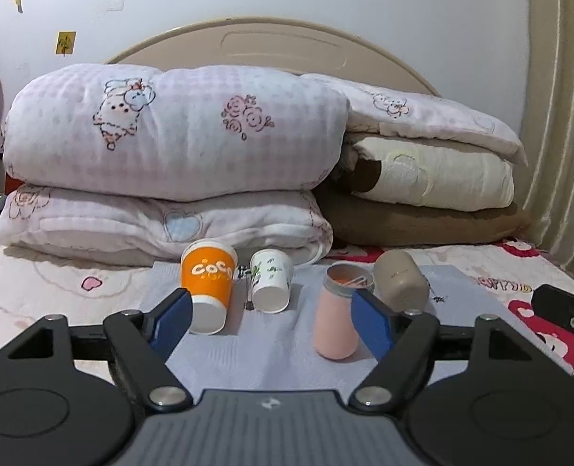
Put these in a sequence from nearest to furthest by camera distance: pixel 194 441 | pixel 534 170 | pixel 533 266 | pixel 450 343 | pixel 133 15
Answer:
pixel 194 441, pixel 450 343, pixel 533 266, pixel 133 15, pixel 534 170

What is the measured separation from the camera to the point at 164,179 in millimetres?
538

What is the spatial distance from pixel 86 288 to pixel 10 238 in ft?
0.617

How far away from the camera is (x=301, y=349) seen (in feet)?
1.425

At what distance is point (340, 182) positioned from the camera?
0.791m

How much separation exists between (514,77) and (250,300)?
1.461 metres

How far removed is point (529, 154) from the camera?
119.0 centimetres

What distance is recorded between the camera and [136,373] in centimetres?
6.8

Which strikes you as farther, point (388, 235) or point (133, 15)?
point (133, 15)

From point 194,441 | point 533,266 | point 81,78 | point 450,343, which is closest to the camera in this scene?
point 194,441

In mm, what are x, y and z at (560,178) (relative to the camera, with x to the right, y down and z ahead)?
(1079, -194, 1051)

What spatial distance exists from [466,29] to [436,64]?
0.761 feet

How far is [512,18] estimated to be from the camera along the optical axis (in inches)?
42.39

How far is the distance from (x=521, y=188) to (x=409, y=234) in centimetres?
86.2

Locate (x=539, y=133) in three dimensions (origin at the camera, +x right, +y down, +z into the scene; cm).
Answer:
(103.9, -38.5, 111.8)

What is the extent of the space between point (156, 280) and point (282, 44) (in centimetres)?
81.7

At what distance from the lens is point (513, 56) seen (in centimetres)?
114.4

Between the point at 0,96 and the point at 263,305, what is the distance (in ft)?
4.297

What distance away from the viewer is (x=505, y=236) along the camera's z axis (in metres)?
0.868

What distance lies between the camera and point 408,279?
49.4 cm

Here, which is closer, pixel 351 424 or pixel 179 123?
pixel 351 424

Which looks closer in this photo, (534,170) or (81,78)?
(81,78)

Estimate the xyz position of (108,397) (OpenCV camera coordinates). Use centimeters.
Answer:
(-3.4, 3.3, 5.6)
